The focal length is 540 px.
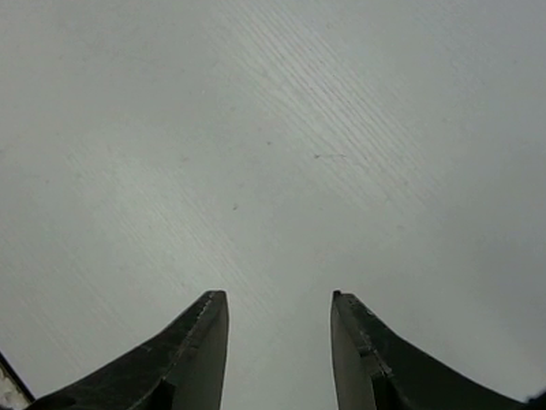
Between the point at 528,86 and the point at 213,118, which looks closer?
the point at 528,86

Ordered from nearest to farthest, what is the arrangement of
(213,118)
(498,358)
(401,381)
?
(401,381)
(498,358)
(213,118)

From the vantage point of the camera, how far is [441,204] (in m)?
0.362

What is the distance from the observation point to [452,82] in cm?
36.4

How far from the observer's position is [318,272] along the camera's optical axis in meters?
0.375

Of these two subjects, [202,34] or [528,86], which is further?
[202,34]

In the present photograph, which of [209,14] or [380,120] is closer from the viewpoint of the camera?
[380,120]

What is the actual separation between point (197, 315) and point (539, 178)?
0.299 meters

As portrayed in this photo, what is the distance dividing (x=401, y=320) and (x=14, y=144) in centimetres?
32.5

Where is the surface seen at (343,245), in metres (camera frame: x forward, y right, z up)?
(0.373, 0.049, -0.028)

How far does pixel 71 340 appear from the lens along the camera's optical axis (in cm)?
41.0

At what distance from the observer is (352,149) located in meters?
0.375

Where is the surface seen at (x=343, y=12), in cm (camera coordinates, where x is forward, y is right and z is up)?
(38.0, 4.9, 13.3)

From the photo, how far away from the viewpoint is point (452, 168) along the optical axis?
36.1 centimetres

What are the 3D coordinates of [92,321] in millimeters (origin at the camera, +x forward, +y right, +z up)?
(407, -138, -89)

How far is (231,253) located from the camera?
1.274ft

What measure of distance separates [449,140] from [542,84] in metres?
0.069

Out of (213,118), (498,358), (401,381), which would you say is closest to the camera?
(401,381)

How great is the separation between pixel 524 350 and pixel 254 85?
0.258 m

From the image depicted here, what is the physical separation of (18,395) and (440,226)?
0.347m

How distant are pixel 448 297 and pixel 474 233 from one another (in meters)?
0.046

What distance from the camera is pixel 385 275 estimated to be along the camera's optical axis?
366mm

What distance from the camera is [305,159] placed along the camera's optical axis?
0.381m
